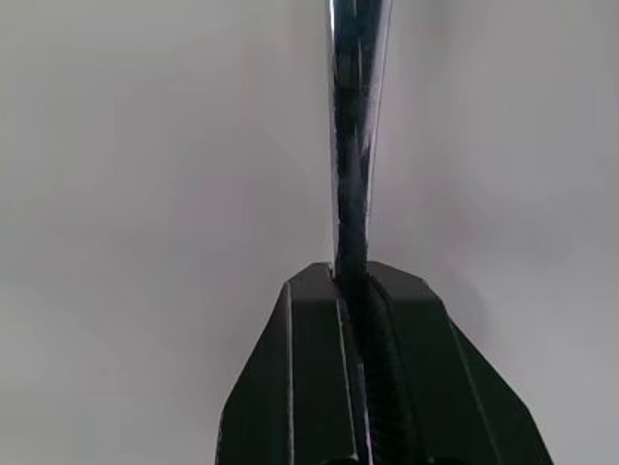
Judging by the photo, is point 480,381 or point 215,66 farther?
point 215,66

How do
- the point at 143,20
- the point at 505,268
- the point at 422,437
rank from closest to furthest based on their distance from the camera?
the point at 422,437 → the point at 143,20 → the point at 505,268

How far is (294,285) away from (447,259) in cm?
4.1

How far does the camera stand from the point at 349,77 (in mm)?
75

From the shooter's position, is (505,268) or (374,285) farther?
(505,268)

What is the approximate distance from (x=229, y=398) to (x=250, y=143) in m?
0.046

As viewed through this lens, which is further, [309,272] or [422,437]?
[309,272]

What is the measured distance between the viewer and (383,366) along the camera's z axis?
7.2 cm

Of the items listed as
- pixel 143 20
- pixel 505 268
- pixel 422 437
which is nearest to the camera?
pixel 422 437

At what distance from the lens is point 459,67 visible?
0.097 m

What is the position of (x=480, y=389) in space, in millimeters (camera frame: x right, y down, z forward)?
(19, 17, 66)

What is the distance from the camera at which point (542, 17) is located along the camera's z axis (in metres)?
0.097

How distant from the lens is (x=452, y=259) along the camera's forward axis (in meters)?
0.113

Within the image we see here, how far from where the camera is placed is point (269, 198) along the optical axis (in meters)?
0.102

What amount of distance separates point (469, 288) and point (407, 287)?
0.140 ft

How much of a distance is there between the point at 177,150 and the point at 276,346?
4.1 cm

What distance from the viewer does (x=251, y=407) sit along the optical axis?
6.4cm

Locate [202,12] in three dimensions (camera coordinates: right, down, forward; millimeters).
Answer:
(-16, -33, 87)

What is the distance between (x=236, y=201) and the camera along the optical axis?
0.101m

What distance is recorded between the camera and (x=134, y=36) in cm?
8.7

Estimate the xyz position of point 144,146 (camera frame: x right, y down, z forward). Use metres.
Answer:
(-0.027, -0.014, 0.095)
